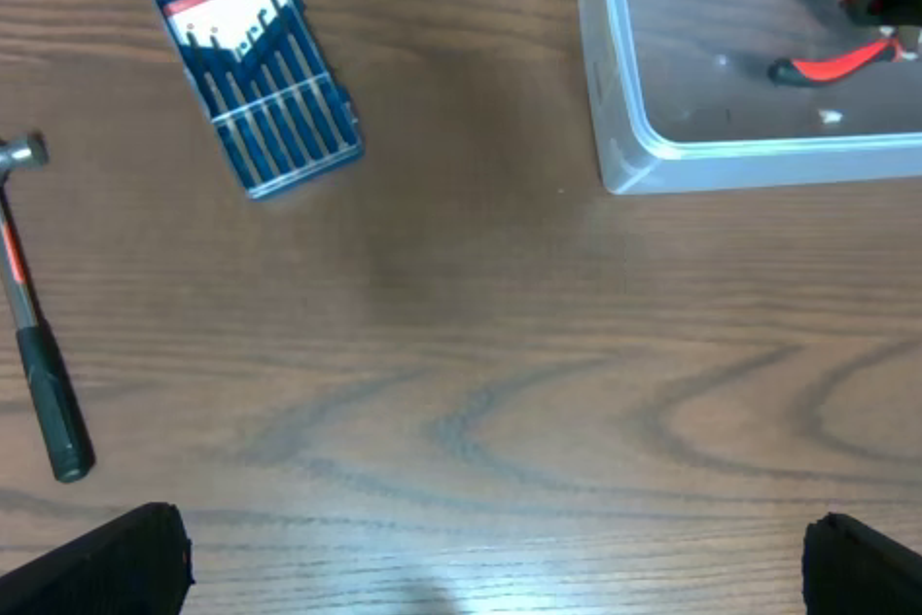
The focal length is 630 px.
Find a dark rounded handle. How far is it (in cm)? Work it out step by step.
Location: (72, 458)
Endpoints: (33, 327), (77, 477)
Size in the image = sqrt((77 - 33)^2 + (477 - 327)^2) = 156 px
True size ≈ 8.1 cm
Depth = focal length * true size / size in the image = 630 * 8.1 / 156 = 32.7 cm
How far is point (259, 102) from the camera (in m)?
0.344
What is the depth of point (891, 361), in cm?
37.9
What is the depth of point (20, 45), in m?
0.345
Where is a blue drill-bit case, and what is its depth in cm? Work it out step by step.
Location: (275, 102)
Endpoints: (201, 98), (316, 41)
Size in the image = sqrt((316 - 201)^2 + (98 - 41)^2) = 128 px
True size ≈ 7.1 cm
Depth = focal length * true size / size in the image = 630 * 7.1 / 128 = 34.9 cm
